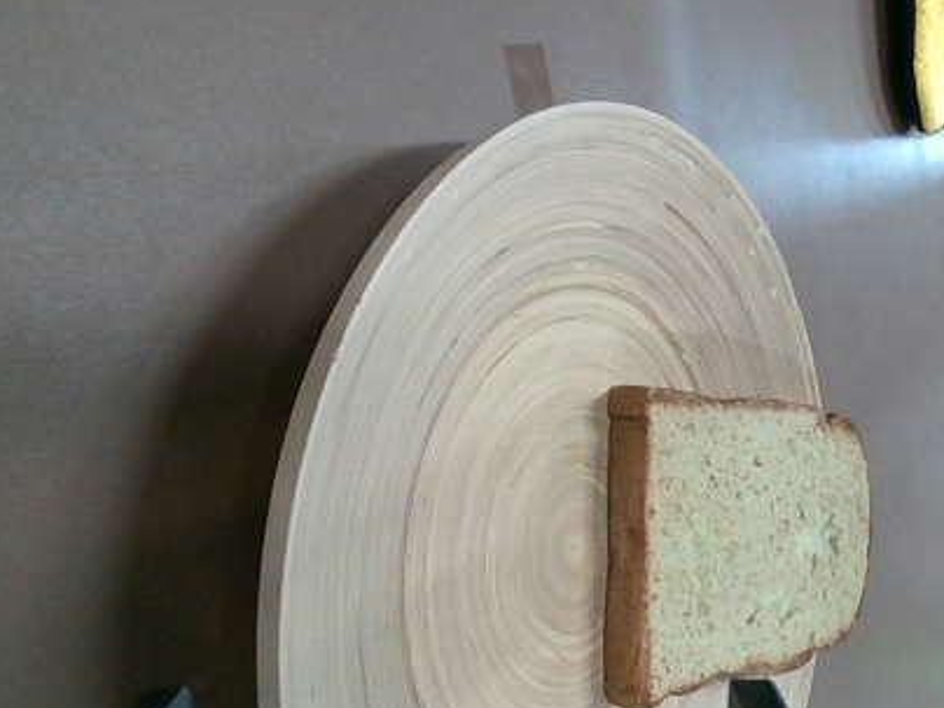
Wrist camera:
is there a plate here
(yes/no) -> yes
Give the pixel coordinates of the bread. -> (734,540)
